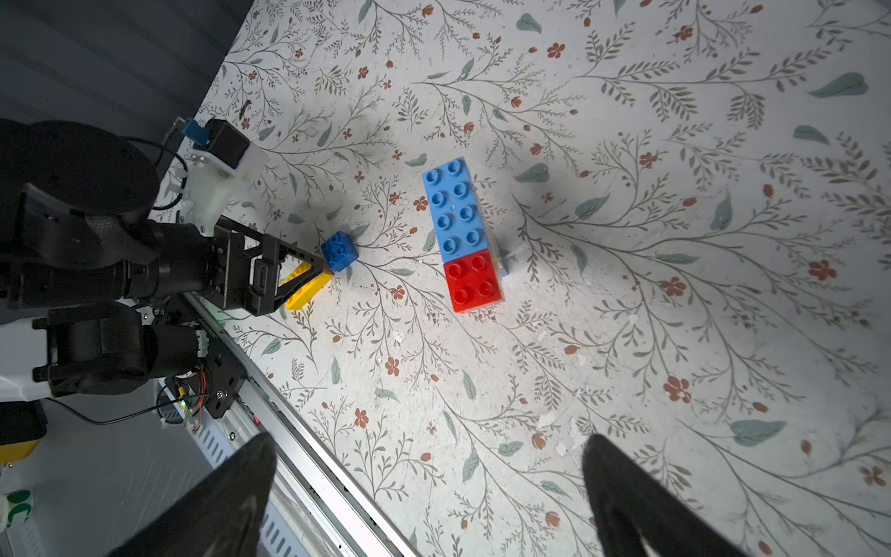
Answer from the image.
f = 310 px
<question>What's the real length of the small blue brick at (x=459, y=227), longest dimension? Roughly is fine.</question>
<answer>At its longest, the small blue brick at (x=459, y=227) measures roughly 0.06 m.</answer>
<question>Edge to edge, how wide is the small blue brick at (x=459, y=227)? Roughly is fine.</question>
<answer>The small blue brick at (x=459, y=227) has a width of 0.03 m.</answer>
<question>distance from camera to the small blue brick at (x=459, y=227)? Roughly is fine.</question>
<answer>From the viewpoint of this photo, the small blue brick at (x=459, y=227) is 0.21 m away.</answer>
